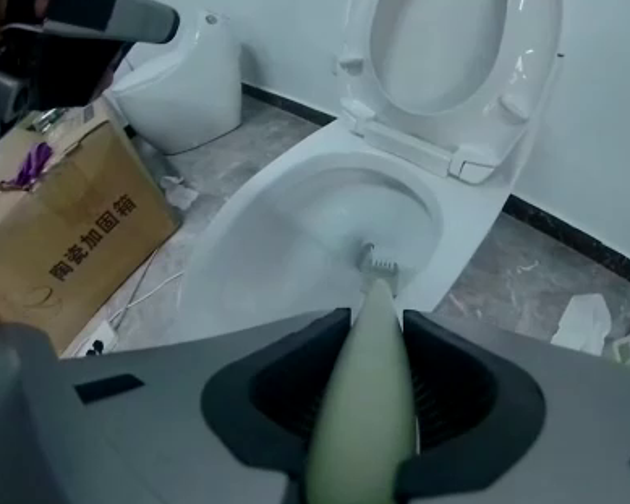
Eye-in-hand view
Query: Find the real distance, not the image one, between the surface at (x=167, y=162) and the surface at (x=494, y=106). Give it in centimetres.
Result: 143.6 centimetres
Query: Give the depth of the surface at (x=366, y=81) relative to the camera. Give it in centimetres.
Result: 35.5 centimetres
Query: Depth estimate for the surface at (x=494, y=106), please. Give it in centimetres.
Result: 22.8 centimetres
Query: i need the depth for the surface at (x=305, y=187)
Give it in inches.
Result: 18.1 inches
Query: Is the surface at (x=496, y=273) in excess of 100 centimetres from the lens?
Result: No
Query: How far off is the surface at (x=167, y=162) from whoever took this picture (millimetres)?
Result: 1200 millimetres
